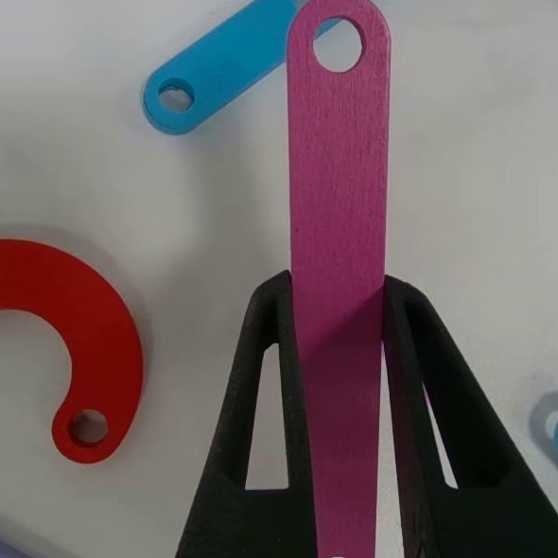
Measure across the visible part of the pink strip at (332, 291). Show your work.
Physical size ≈ 1.7 cm
Endpoints: (292, 291), (382, 293)
Apparent size = sqrt((382 - 292)^2 + (293 - 291)^2) = 90 px
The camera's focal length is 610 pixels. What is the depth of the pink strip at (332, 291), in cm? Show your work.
Depth = focal length * physical size / apparent size = 610 * 1.7 / 90 = 11.5 cm
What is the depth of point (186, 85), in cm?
17.4
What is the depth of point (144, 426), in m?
0.168
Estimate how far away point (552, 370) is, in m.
0.196
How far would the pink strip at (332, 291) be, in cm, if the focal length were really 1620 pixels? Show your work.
Depth = focal length * physical size / apparent size = 1620 * 1.7 / 90 = 30.6 cm
